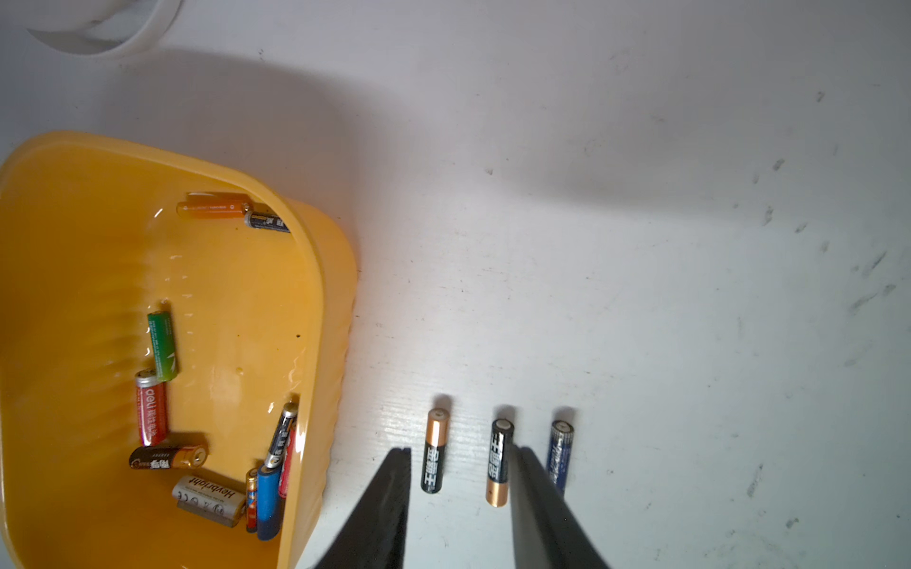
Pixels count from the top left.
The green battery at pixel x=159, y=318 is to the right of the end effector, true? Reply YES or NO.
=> NO
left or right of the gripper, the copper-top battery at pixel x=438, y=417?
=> Left
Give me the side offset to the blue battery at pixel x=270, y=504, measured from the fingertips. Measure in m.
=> Left by 0.123m
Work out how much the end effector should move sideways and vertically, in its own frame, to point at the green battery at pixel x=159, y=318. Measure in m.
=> Left by 0.192m and down by 0.024m
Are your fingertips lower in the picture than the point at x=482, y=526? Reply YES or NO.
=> NO
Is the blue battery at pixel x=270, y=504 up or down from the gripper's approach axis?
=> Down
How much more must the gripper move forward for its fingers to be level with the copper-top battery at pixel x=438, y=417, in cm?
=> 7.7cm
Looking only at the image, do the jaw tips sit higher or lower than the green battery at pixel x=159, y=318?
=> Lower
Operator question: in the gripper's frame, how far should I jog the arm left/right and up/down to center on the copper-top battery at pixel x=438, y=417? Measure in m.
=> Left by 0.011m and down by 0.068m
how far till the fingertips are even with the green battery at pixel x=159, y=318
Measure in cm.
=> 11.0cm
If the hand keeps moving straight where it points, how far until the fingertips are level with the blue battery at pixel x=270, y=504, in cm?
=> 6.4cm
